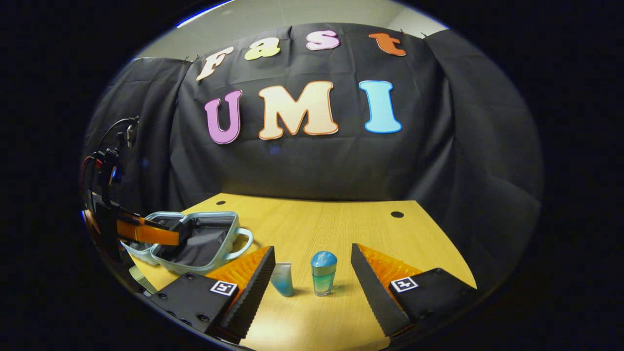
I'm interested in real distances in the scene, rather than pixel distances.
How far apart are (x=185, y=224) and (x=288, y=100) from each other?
78.5 centimetres

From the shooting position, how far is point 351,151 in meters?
0.709

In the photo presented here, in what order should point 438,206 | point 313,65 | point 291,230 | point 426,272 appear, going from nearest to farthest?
point 426,272
point 291,230
point 313,65
point 438,206

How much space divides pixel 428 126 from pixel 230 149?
43.31 inches

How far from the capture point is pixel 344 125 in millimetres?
680

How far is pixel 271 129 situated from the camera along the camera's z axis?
0.728 metres

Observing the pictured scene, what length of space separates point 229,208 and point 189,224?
0.272 metres

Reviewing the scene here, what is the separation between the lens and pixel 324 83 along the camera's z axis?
0.642 metres

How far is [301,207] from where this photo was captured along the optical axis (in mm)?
736

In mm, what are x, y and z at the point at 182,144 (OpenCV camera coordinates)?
(-960, -301, 826)

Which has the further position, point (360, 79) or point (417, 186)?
point (417, 186)

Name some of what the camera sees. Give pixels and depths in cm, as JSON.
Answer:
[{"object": "bottle", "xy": [323, 273], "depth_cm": 21.8}]

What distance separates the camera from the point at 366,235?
1.639ft

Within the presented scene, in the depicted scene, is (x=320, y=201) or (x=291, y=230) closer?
(x=291, y=230)

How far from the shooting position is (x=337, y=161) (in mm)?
732

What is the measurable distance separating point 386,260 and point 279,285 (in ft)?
0.739

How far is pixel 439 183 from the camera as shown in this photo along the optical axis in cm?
67.2

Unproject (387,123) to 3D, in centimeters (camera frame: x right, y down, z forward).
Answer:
(36.2, -31.4, 64.5)
